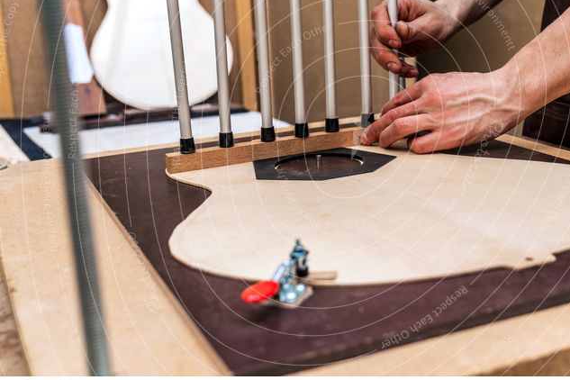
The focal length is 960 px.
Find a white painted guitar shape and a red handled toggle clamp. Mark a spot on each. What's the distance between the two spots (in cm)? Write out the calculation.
White painted guitar shape: pixel (148, 29), depth ≈ 216.3 cm
Red handled toggle clamp: pixel (283, 283), depth ≈ 84.0 cm
Gap in the image plane ≈ 57.1 cm
Depth gap = 216.3 − 84.0 = 132.3 cm
Total distance = √(gap in the image plane² + depth gap²) = √(57.1² + 132.3²) = 144.1 cm
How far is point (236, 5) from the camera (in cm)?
248.8
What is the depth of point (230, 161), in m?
1.258
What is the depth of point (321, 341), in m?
0.784
